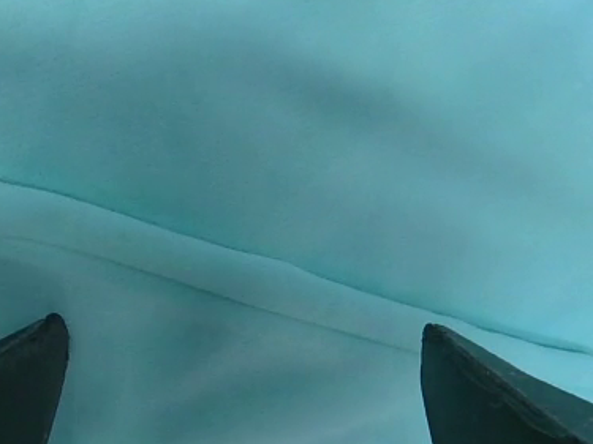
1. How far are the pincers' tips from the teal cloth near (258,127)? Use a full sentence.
The distance from the fingertips to the teal cloth near (258,127) is 50 mm.
